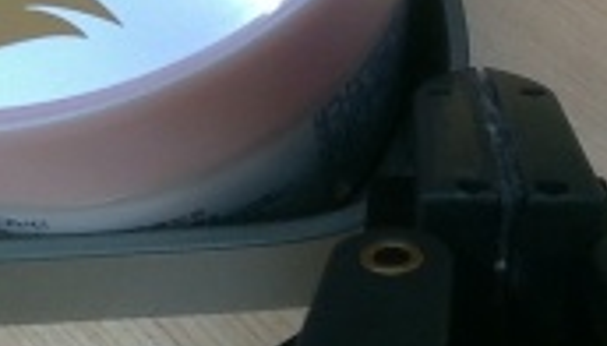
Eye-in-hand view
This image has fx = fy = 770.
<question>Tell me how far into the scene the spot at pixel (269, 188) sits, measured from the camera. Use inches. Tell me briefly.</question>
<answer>Relative to the camera, the spot at pixel (269, 188) sits at a depth of 3.8 in.</answer>
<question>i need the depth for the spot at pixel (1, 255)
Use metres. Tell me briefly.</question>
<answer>Relative to the camera, the spot at pixel (1, 255) sits at a depth of 0.107 m.</answer>
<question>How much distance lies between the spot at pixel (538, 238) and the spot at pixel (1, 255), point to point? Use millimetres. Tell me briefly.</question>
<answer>Straight-line distance, the spot at pixel (538, 238) to the spot at pixel (1, 255): 70 mm.</answer>
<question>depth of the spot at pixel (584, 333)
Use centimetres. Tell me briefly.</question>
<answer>In this image, the depth of the spot at pixel (584, 333) is roughly 7.5 cm.</answer>
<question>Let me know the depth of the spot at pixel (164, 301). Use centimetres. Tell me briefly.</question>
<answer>From the viewpoint of this photo, the spot at pixel (164, 301) is 11.4 cm away.</answer>
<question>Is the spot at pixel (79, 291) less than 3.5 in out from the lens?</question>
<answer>no</answer>
